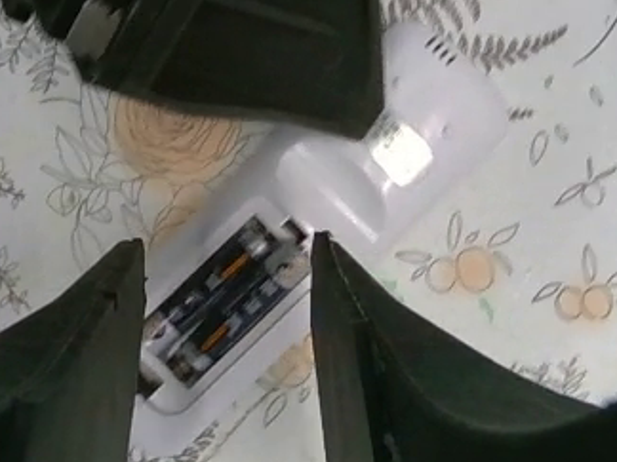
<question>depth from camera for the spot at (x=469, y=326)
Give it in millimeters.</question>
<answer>226</answer>
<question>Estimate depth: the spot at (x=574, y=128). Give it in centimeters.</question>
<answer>23</answer>
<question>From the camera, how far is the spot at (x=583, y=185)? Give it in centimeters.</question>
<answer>23</answer>
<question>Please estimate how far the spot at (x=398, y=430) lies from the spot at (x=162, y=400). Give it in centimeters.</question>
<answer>14</answer>
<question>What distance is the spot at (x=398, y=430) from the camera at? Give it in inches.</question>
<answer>3</answer>
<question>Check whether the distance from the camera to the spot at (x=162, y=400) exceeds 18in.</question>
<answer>No.</answer>
